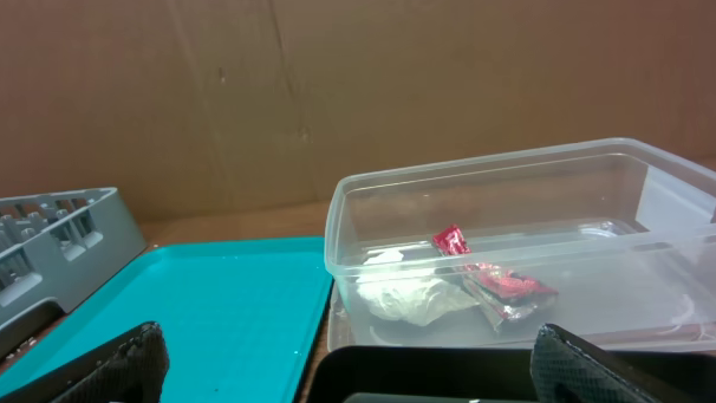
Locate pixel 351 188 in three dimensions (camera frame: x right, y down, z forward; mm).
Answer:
(-8, -15, 433)

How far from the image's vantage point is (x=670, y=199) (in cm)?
33.1

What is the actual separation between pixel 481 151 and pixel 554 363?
0.54 metres

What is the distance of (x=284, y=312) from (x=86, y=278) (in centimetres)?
29.7

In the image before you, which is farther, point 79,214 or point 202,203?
point 202,203

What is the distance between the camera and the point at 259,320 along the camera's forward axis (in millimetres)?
391

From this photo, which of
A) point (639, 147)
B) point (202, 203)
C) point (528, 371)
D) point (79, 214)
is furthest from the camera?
point (202, 203)

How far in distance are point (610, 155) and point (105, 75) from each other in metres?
0.70

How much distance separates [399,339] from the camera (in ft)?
1.03

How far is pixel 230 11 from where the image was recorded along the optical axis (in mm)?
530

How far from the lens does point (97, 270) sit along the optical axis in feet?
1.67

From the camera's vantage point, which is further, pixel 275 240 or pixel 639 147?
pixel 275 240

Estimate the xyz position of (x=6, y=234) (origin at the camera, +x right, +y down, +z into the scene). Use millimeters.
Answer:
(-577, 54, 606)

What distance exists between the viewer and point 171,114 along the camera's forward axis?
0.60 meters

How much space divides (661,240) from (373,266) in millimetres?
188

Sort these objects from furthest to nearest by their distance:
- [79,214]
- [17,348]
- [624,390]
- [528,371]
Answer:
[79,214] → [17,348] → [528,371] → [624,390]

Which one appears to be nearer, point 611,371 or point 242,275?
point 611,371

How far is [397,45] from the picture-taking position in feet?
1.76

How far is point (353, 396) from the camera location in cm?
29.2

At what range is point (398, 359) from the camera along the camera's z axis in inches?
11.01

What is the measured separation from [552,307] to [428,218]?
18.8cm

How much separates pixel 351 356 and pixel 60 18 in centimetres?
64.3

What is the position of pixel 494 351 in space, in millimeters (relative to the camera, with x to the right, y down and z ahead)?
(93, 103, 263)
